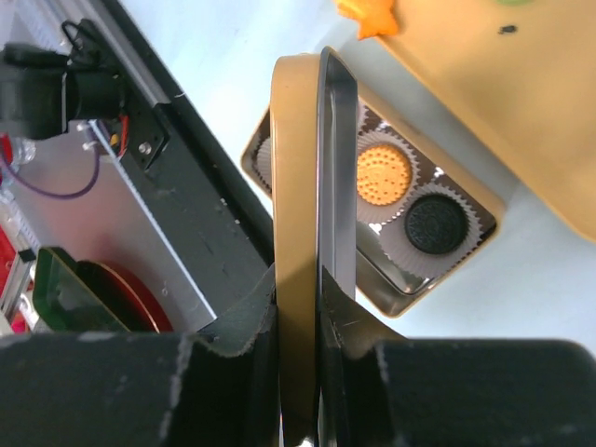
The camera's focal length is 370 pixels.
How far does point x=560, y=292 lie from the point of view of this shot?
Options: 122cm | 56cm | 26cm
26cm
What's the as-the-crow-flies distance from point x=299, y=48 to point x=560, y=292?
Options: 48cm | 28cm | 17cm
28cm
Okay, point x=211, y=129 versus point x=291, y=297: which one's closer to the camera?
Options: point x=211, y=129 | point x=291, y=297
point x=291, y=297
